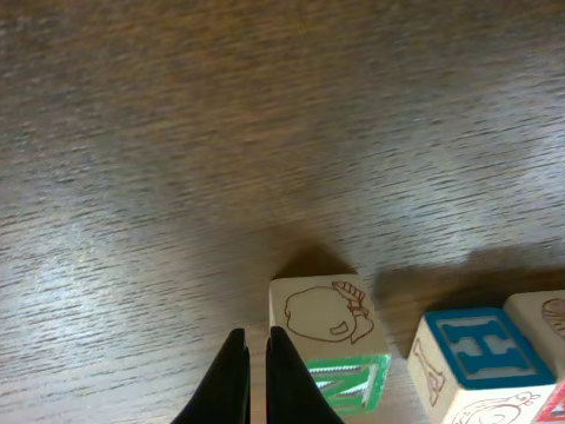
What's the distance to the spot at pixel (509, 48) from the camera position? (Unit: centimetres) I'd say 8.9 centimetres.
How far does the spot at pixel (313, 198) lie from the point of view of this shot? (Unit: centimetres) Approximately 10.7 centimetres.
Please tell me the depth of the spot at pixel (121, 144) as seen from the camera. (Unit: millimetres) Close to 92 millimetres.
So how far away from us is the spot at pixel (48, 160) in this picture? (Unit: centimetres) It's 9.2 centimetres away.
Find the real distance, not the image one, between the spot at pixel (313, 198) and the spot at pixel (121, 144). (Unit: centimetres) Straight line: 5.2 centimetres.
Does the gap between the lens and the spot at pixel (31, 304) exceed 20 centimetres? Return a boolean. False
